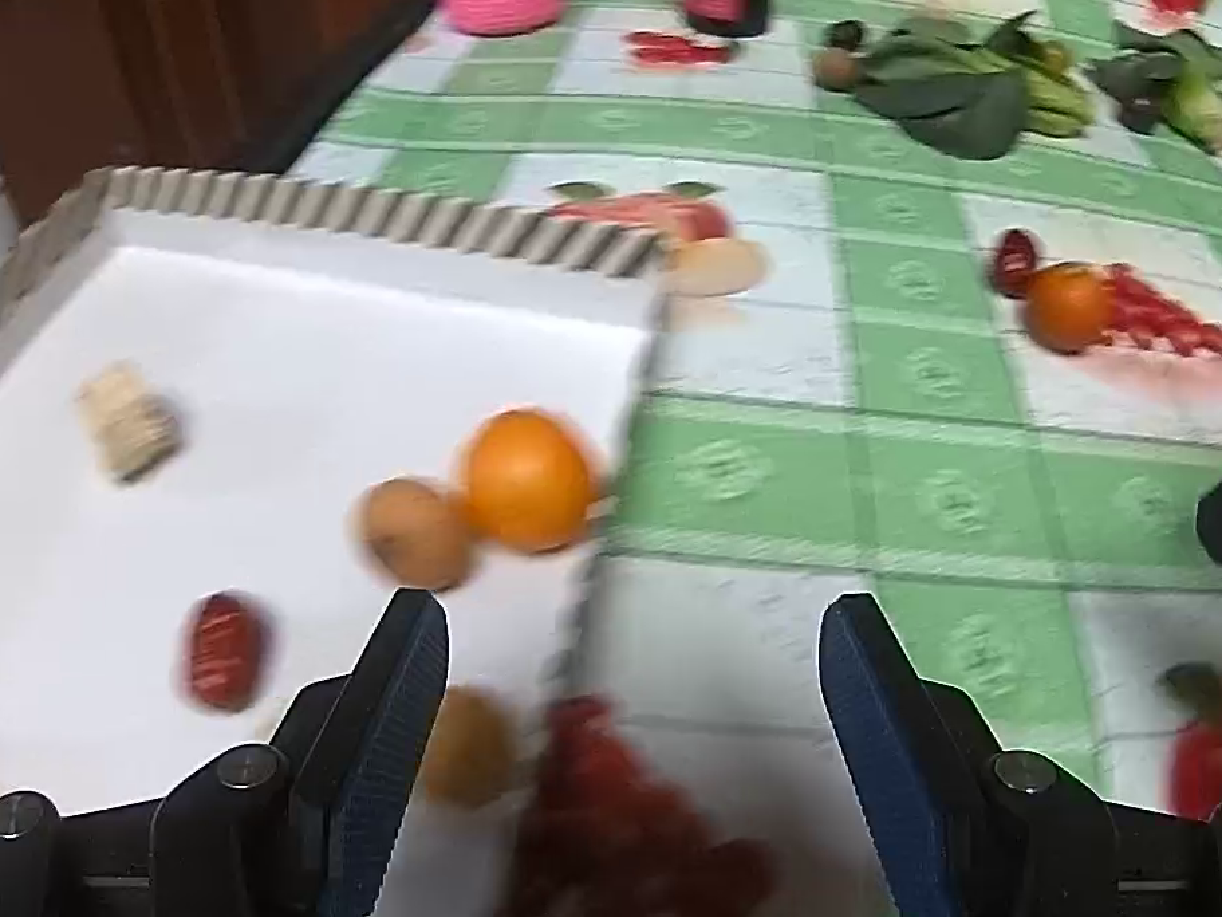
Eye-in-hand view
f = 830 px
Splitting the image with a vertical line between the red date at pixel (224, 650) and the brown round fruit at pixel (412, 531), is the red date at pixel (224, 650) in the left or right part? Left.
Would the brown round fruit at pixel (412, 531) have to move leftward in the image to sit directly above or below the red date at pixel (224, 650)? Yes.
